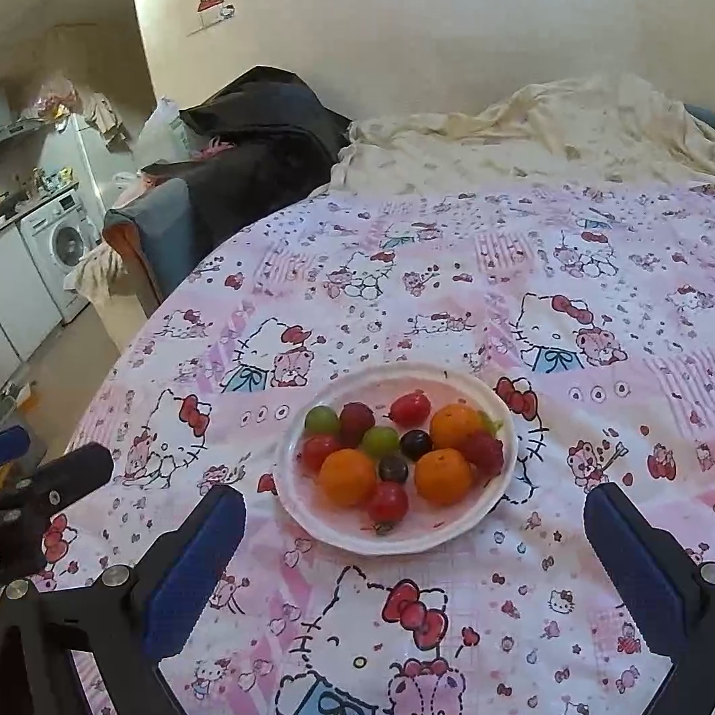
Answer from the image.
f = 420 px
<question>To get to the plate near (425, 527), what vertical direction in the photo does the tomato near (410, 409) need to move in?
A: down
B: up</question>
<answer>A</answer>
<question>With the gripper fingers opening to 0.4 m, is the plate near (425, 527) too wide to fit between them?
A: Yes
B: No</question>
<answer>B</answer>
